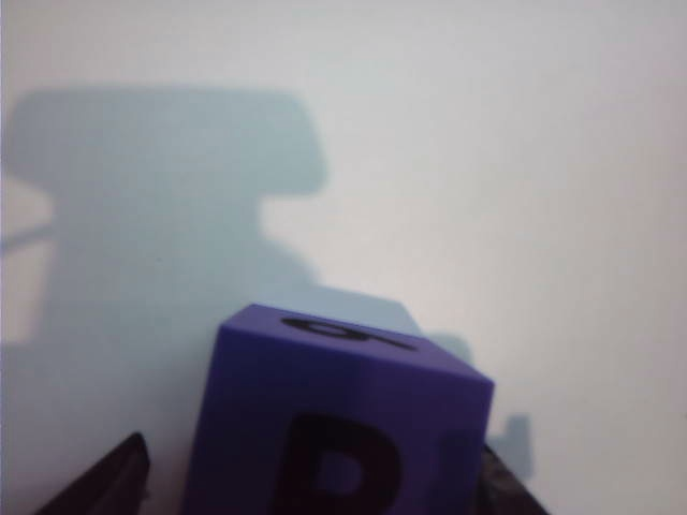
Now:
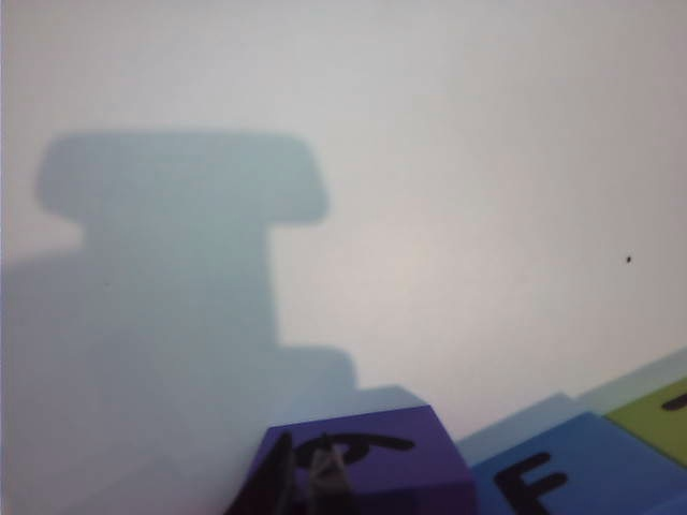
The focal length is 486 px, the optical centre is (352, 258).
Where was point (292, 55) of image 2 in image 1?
[437, 103]
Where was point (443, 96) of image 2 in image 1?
[570, 197]
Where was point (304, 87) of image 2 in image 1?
[437, 139]
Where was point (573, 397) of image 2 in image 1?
out of view
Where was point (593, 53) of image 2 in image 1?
out of view
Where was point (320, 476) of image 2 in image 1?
on the gripper
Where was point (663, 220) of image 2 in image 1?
out of view
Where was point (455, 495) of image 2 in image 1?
on the gripper
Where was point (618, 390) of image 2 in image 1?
out of view
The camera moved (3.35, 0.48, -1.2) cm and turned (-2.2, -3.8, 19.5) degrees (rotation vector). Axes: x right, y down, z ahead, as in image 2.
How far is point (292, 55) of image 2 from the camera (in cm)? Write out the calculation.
Same point in image 1: (437, 103)
Lens distortion: small
Without the rotation = (437, 103) rotated by (2.2, 3.8, -19.5) degrees = (410, 55)
Shift in x = 410 - 292 = 118 px
Pixels from centre = 410 - 352 = 58 px
Depth = (focal length × move right - pixels from centre × move ahead) / shift = (486 × 3.35 - 58 × (-1.2)) / 118 = (1628.1 - (-69.6)) / 118 = 1697.7 / 118 = 14.4 cm
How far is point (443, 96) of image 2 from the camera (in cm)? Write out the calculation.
Same point in image 1: (570, 197)
Lens distortion: small
Without the rotation = (570, 197) rotated by (2.2, 3.8, -19.5) degrees = (574, 98)
Shift in x = 574 - 443 = 131 px
Pixels from centre = 574 - 352 = 222 px
Depth = (focal length × move right - pixels from centre × move ahead) / shift = (486 × 3.35 - 222 × (-1.2)) / 131 = (1628.1 - (-266.4)) / 131 = 1894.5 / 131 = 14.5 cm
